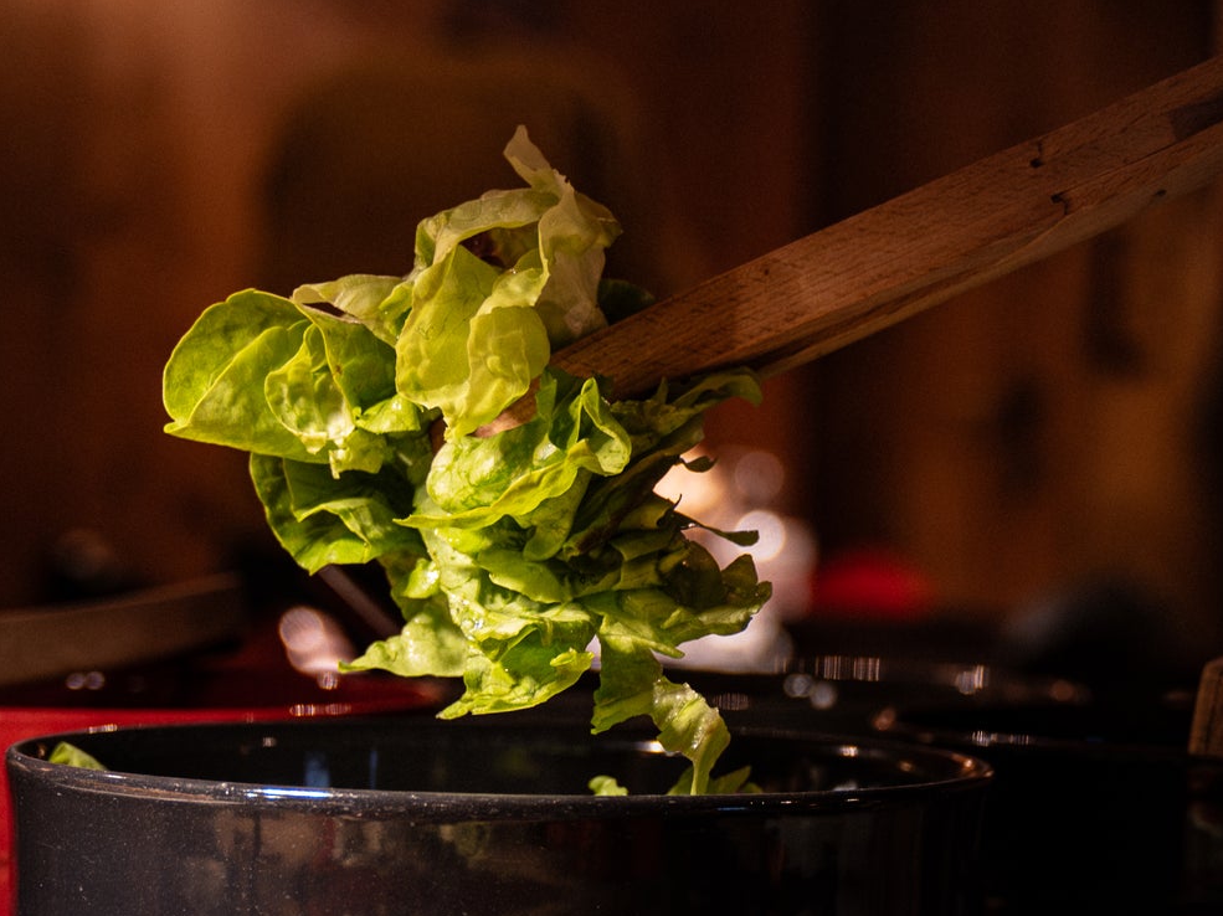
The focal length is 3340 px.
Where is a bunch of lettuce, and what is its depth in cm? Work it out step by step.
Pixel: (482, 462)
Opposite edges: (312, 287), (743, 776)
Span in the image = √((743 − 312)² + (776 − 287)²) = 652 px
Physical span ≈ 17.6 cm
Depth = focal length × physical span / span in the image = 3340 × 17.6 / 652 = 90.2 cm
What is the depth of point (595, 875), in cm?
82.4
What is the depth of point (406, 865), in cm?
82.1
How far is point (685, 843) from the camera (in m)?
0.83
